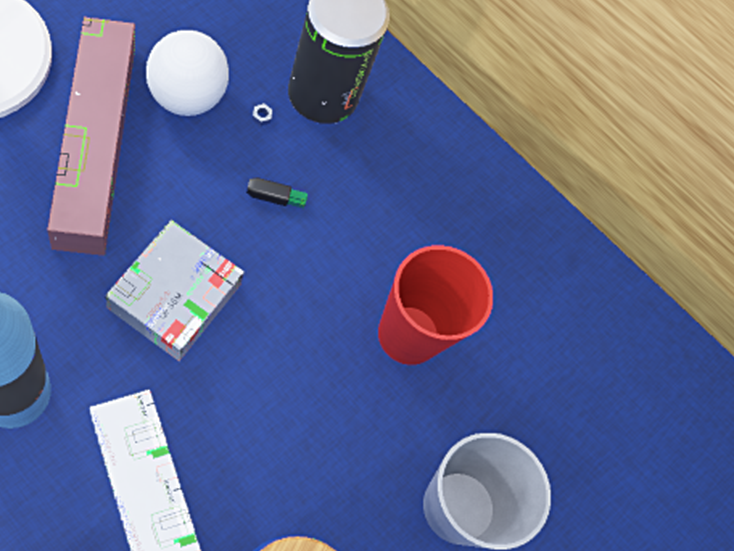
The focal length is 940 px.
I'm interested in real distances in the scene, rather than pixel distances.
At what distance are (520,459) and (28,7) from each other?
57.2cm

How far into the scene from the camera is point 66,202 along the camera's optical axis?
73.8 centimetres

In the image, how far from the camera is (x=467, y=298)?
0.752m

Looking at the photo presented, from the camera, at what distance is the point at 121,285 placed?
0.731 m

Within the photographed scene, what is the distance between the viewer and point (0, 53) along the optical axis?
800 mm

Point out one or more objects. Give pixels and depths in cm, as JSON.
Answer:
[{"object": "box", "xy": [158, 526], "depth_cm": 65.8}]

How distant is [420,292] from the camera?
2.573ft

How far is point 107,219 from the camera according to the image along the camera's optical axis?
2.466 feet

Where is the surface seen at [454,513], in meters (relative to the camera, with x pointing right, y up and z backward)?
(0.068, -0.187, -0.747)

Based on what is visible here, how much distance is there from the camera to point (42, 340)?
72.9cm

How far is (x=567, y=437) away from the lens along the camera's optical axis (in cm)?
79.8

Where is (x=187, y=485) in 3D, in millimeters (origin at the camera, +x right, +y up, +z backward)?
(-138, -162, -711)
